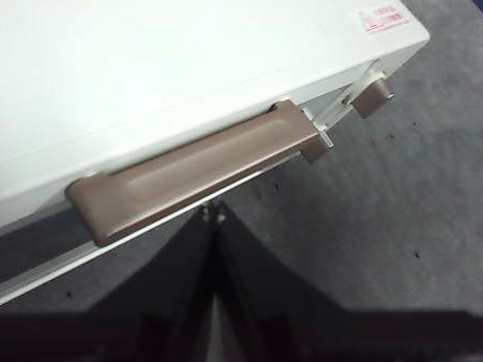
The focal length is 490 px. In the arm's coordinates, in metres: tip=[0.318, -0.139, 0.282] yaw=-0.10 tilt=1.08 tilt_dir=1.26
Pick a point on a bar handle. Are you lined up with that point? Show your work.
Bar handle: at (196, 173)
Spot straight below the gripper: (151, 314)
Error right in the picture: about 0.018 m
Error up in the picture: about 0.066 m
Picture right, in the arm's axes = (cos(yaw), sin(yaw)) = (cos(-0.10), sin(-0.10)) = (0.995, -0.100)
Picture up, in the arm's axes = (-sin(yaw), cos(yaw)) = (0.100, 0.995)
Move = error right * picture right + error up * picture up = 0.018 * (0.995, -0.100) + 0.066 * (0.100, 0.995) = (0.025, 0.064) m
Target = tip + move = (0.318, -0.139) + (0.025, 0.064) = (0.343, -0.075) m
Length of the move = sqrt(0.025^2 + 0.064^2) = 0.069 m
Lined up (within 0.02 m)? 0.069 >= 0.02, so no
